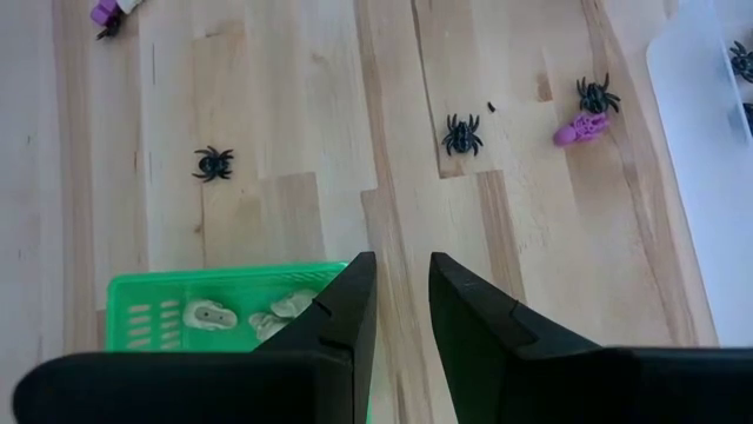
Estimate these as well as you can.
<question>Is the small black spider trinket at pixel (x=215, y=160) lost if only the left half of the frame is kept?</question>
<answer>no</answer>
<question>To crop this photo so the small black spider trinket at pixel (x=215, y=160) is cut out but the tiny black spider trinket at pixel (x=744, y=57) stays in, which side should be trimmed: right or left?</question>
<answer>left</answer>
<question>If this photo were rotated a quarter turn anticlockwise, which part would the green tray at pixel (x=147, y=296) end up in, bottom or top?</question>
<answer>bottom</answer>
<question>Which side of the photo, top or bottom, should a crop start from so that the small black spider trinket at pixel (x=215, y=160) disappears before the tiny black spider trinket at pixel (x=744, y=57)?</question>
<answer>bottom</answer>
